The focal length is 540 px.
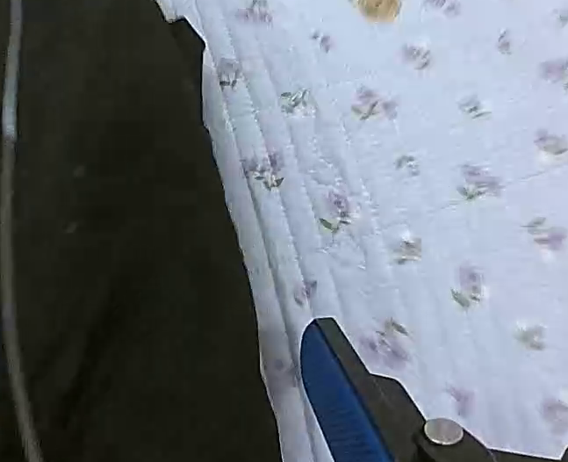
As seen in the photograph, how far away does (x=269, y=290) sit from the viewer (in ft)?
0.695

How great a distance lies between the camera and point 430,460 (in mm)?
79

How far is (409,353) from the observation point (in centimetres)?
19.7

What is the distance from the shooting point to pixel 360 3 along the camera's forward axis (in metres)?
0.241
